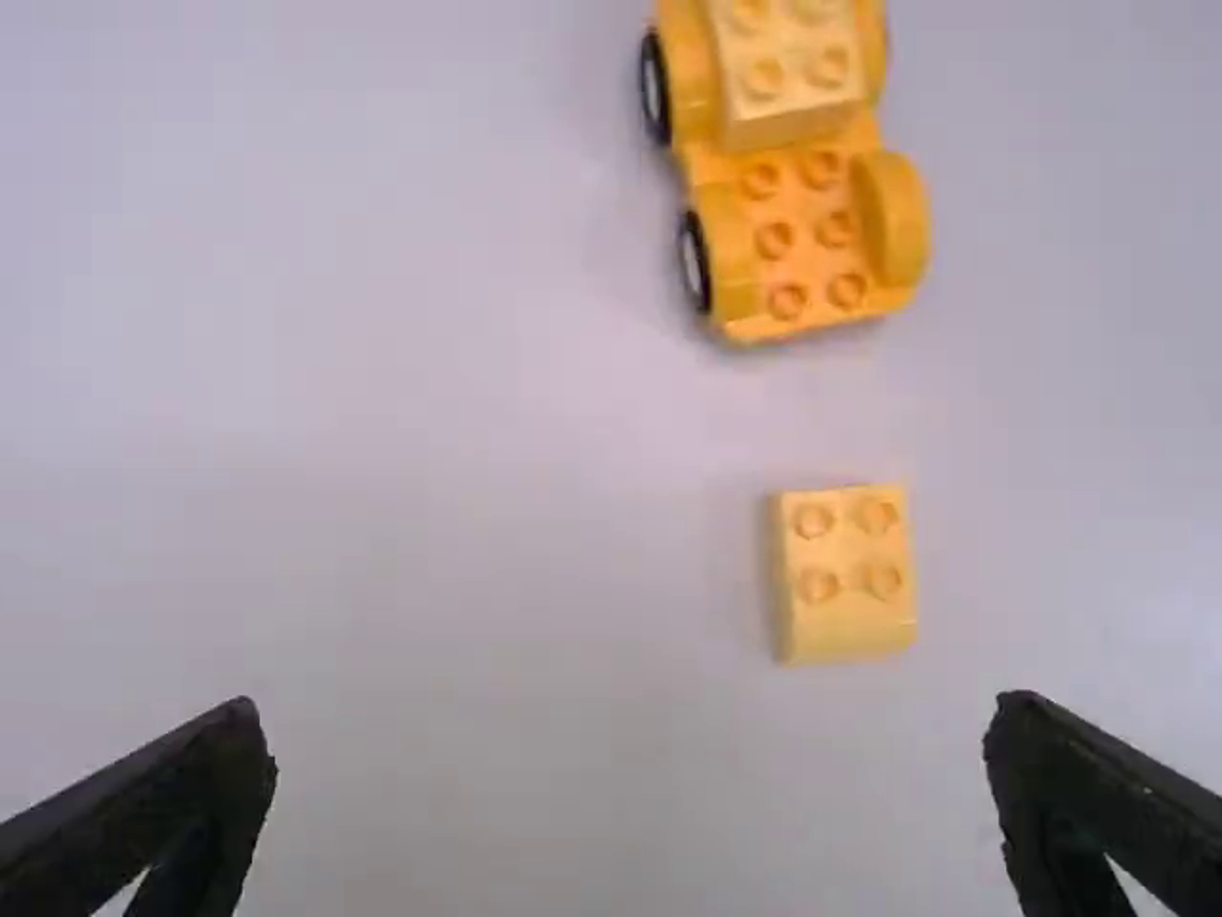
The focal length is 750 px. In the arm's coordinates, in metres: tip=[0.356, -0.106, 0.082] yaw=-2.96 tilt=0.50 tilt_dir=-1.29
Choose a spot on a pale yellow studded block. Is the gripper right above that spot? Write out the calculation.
Pale yellow studded block: at (846, 591)
Where the gripper would land: (652, 605)
Error right in the picture ≈ 0.051 m
Error up in the picture ≈ 0.006 m
Picture right, in the arm's axes = (cos(yaw), sin(yaw)) = (cos(-2.96), sin(-2.96)) = (-0.984, -0.181)
Picture up, in the arm's axes = (-sin(yaw), cos(yaw)) = (0.181, -0.984)
Move = error right × picture right + error up × picture up = 0.051 × (-0.984, -0.181) + 0.006 × (0.181, -0.984) = (-0.049, -0.015) m
Goal = tip + move = (0.356, -0.106) + (-0.049, -0.015) = (0.307, -0.121) m
Distance to move = √((-0.049)² + (-0.015)²) = 0.051 m
Lined up (within 0.02 m)? 0.051 ≥ 0.02, so no
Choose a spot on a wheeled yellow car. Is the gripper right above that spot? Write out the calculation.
Wheeled yellow car: at (804, 228)
Where the gripper would land: (652, 605)
Error right in the picture ≈ 0.039 m
Error up in the picture ≈ 0.098 m
Picture right, in the arm's axes = (cos(yaw), sin(yaw)) = (cos(-2.96), sin(-2.96)) = (-0.984, -0.181)
Picture up, in the arm's axes = (-sin(yaw), cos(yaw)) = (0.181, -0.984)
Move = error right × picture right + error up × picture up = 0.039 × (-0.984, -0.181) + 0.098 × (0.181, -0.984) = (-0.021, -0.103) m
Goal = tip + move = (0.356, -0.106) + (-0.021, -0.103) = (0.335, -0.209) m
Distance to move = √((-0.021)² + (-0.103)²) = 0.105 m
Lined up (within 0.02 m)? 0.105 ≥ 0.02, so no
